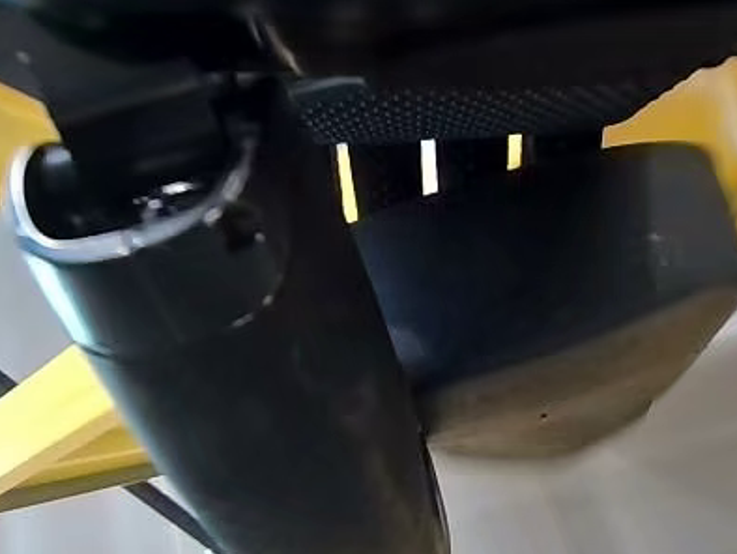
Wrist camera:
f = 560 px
Please tell me the depth of the spot at pixel (161, 332) as seen from the camera. In inches, please.
2.2 inches
How much distance separates the camera from the spot at pixel (519, 167)? In inches, please.
3.0 inches
From this vantage point, how far off is the spot at pixel (305, 511)? In inches, please.
2.8 inches
Does the camera see the spot at pixel (395, 307) at a greater distance than the spot at pixel (603, 0)? Write 1 for yes and 0 for no.
1
How far is the spot at pixel (519, 167) away from the spot at pixel (603, 0)? In inches, please.
1.2 inches
depth from camera for the spot at pixel (595, 306)
In inches, please.
2.6 inches
How much distance separates the camera from the spot at pixel (575, 335)? In inches, please.
2.7 inches
